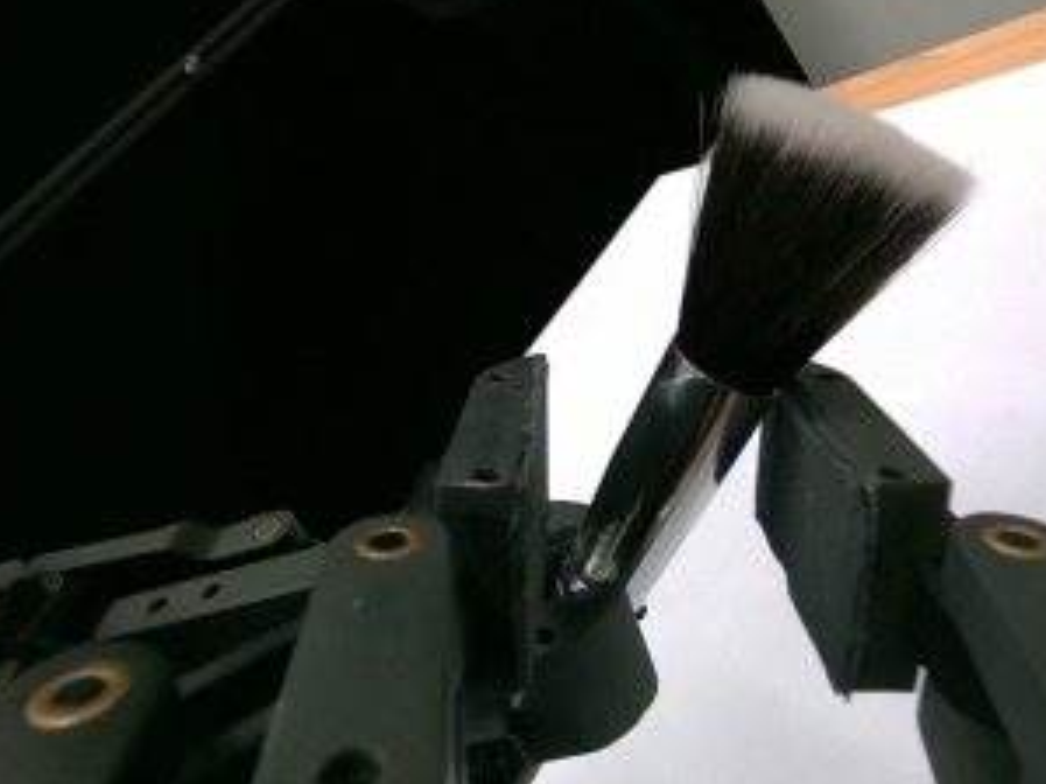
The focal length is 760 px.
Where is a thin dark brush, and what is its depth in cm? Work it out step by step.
Position in the image: (830, 194)
Endpoints: (725, 383), (860, 114)
Span in the image = sqrt((860 - 725)**2 + (383 - 114)**2) = 301 px
Physical span ~ 3.1 cm
Depth = focal length * physical span / span in the image = 760 * 3.1 / 301 = 7.8 cm
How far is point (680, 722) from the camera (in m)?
0.259
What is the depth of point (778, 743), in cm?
23.0
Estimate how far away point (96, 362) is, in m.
0.999
